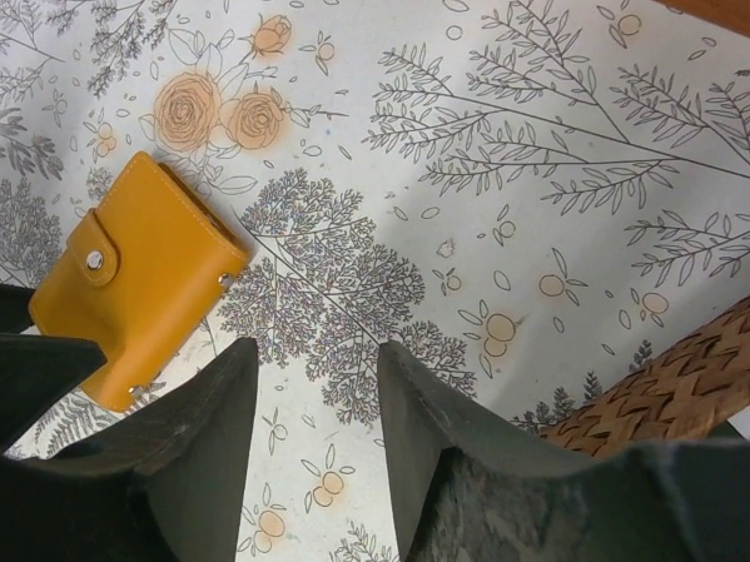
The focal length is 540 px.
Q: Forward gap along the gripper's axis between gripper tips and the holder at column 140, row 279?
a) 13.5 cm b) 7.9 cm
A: b
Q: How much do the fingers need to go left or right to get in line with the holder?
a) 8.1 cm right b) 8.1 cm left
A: b
